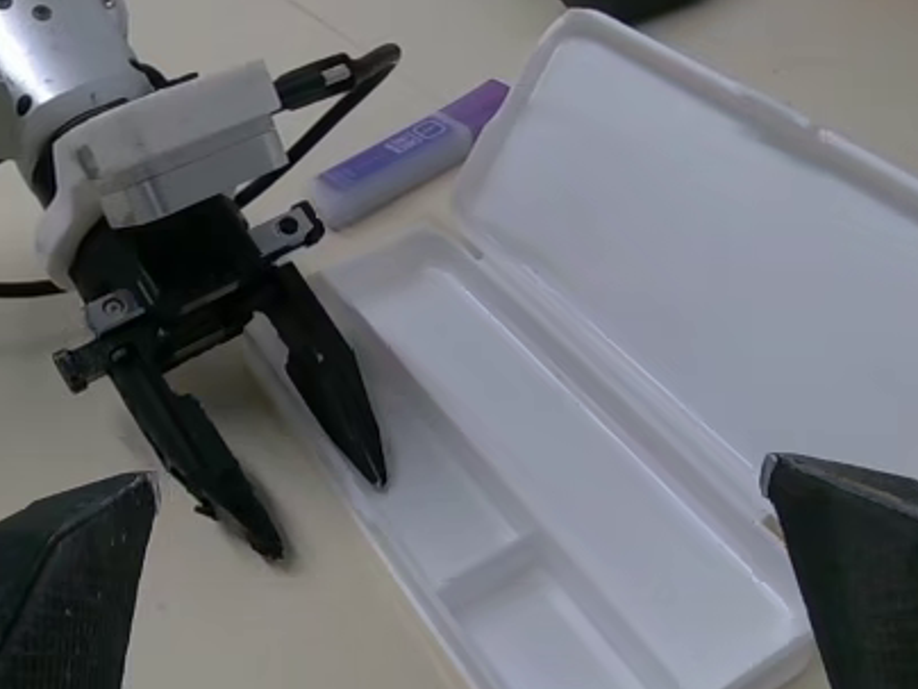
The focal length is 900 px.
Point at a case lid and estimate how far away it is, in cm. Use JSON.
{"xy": [814, 303], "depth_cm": 23.8}
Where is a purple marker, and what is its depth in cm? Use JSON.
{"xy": [360, 185], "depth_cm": 36.9}
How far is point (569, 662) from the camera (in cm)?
22.8
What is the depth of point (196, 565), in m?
0.26
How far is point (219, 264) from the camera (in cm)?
27.4
